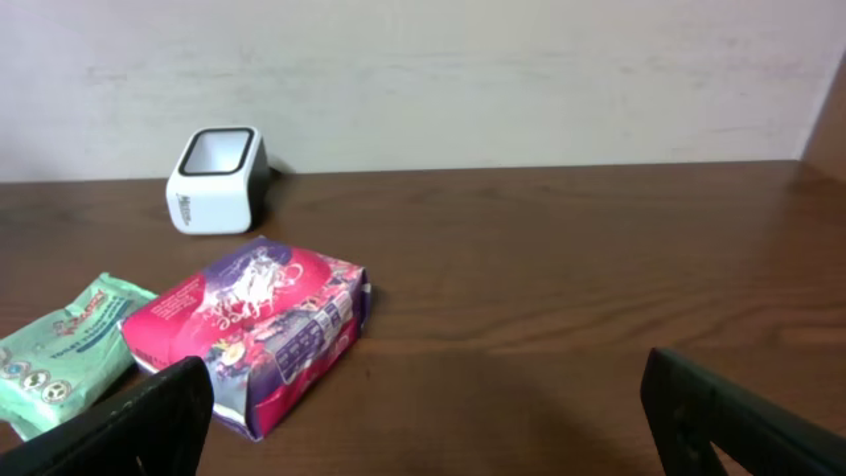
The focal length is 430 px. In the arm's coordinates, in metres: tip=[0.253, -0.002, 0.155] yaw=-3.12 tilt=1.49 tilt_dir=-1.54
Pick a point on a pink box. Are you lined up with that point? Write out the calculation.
Pink box: pixel (266, 315)
Where the gripper would land if it went straight down: below the image
Offset right in the image ≈ -0.106 m
Offset up in the image ≈ 0.152 m
Image right, in the arm's axes = (cos(yaw), sin(yaw)) = (cos(-3.12), sin(-3.12)) = (-1.000, -0.022)
Image up, in the arm's axes = (-sin(yaw), cos(yaw)) = (0.022, -1.000)
Move = offset right * image right + offset up * image up = -0.106 * (-1.000, -0.022) + 0.152 * (0.022, -1.000) = (0.109, -0.150) m
Goal = tip + move = (0.253, -0.002) + (0.109, -0.150) = (0.362, -0.152) m
Distance to move = sqrt(0.109^2 + (-0.150)^2) = 0.185 m
Lined up (within 0.02 m)? 0.185 >= 0.02, so no
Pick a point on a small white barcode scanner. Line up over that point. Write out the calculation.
Small white barcode scanner: pixel (218, 179)
Where the gripper would land if it went straight down: below the image
Offset right in the image ≈ -0.216 m
Offset up in the image ≈ 0.349 m
Image right, in the arm's axes = (cos(yaw), sin(yaw)) = (cos(-3.12), sin(-3.12)) = (-1.000, -0.022)
Image up, in the arm's axes = (-sin(yaw), cos(yaw)) = (0.022, -1.000)
Move = offset right * image right + offset up * image up = -0.216 * (-1.000, -0.022) + 0.349 * (0.022, -1.000) = (0.224, -0.344) m
Goal = tip + move = (0.253, -0.002) + (0.224, -0.344) = (0.477, -0.346) m
Distance to move = sqrt(0.224^2 + (-0.344)^2) = 0.411 m
Lined up before the move (within 0.02 m)? 0.411 >= 0.02, so no
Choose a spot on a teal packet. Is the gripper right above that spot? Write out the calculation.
Teal packet: pixel (66, 356)
Where the gripper would land if it went straight down: below the image
Offset right in the image ≈ -0.235 m
Offset up in the image ≈ 0.133 m
Image right, in the arm's axes = (cos(yaw), sin(yaw)) = (cos(-3.12), sin(-3.12)) = (-1.000, -0.022)
Image up, in the arm's axes = (-sin(yaw), cos(yaw)) = (0.022, -1.000)
Move = offset right * image right + offset up * image up = -0.235 * (-1.000, -0.022) + 0.133 * (0.022, -1.000) = (0.238, -0.128) m
Goal = tip + move = (0.253, -0.002) + (0.238, -0.128) = (0.491, -0.130) m
Distance to move = sqrt(0.238^2 + (-0.128)^2) = 0.270 m
Lined up (within 0.02 m)? 0.270 >= 0.02, so no
